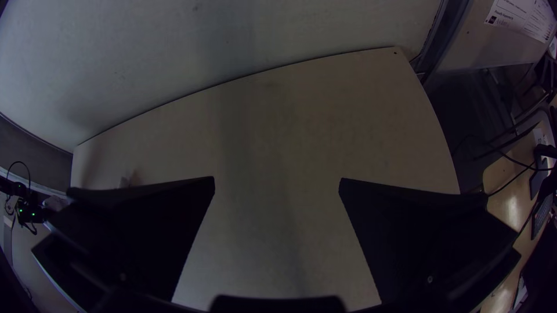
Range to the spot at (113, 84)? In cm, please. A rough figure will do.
It's 36 centimeters away.
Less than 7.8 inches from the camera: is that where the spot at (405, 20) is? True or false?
false
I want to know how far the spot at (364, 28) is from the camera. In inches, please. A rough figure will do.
About 13 inches from the camera.
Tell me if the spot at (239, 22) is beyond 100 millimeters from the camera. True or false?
true
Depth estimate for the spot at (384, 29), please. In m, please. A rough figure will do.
I'd say 0.34 meters.
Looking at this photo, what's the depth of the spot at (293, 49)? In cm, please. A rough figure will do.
38 centimeters or so.
